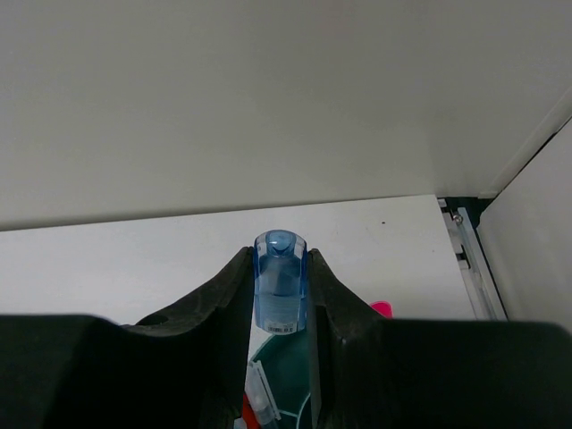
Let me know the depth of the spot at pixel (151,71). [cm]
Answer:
21.8 centimeters
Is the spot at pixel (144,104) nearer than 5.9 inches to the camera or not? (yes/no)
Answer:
No
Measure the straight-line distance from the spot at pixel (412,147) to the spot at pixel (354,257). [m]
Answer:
0.126 meters
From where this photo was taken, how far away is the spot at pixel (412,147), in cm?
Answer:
31.5 centimeters
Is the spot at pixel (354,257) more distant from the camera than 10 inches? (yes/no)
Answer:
Yes
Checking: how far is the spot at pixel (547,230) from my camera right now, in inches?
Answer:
12.7 inches
